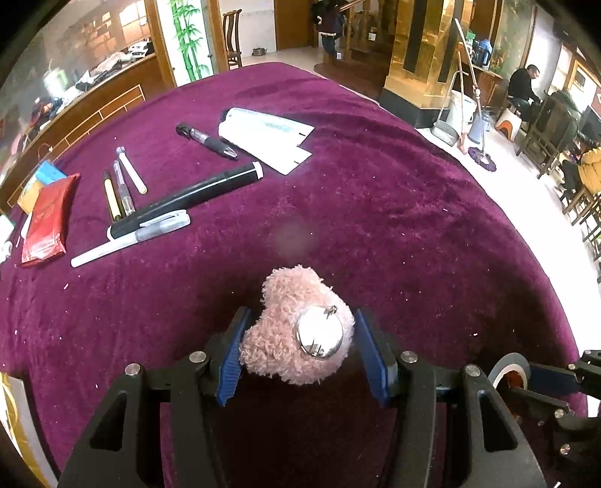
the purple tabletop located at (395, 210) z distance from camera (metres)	0.164
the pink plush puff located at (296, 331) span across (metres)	0.042
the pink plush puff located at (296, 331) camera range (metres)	0.095
